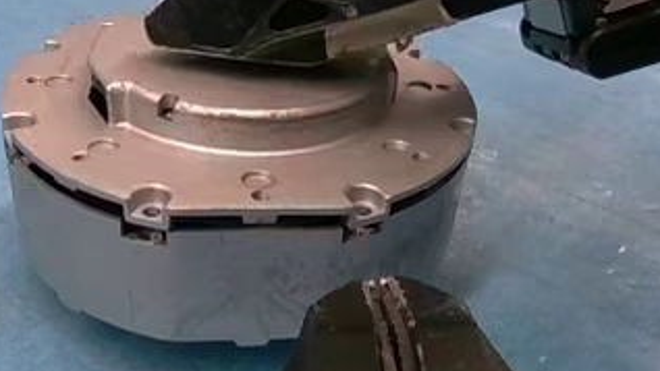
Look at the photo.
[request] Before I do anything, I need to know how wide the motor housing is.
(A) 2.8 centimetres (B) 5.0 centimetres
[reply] B
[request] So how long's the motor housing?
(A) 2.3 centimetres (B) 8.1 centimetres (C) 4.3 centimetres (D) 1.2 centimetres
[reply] B
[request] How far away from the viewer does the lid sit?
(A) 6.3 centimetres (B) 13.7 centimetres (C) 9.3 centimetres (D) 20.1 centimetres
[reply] B
